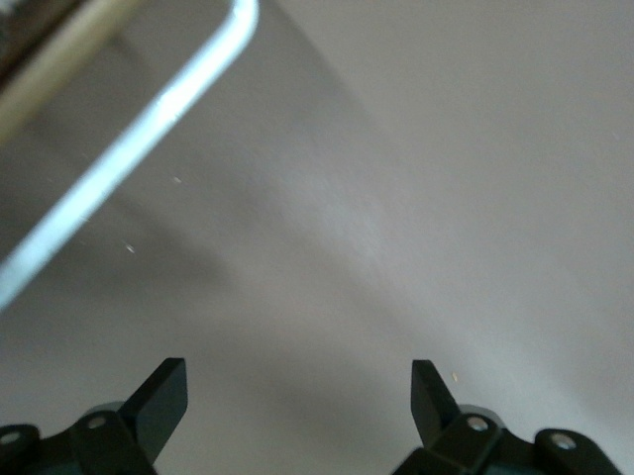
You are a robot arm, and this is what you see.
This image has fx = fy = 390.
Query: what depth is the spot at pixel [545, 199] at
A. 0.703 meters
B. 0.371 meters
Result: B
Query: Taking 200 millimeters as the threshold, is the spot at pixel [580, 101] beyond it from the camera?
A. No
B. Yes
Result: B
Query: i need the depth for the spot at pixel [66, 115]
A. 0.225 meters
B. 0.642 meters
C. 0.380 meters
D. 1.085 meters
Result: A
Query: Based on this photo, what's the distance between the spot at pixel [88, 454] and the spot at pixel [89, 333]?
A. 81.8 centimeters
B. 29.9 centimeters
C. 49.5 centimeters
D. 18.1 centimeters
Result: D
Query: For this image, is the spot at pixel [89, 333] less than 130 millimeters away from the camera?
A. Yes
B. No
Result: B
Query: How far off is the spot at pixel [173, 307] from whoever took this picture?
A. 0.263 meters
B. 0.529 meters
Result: A
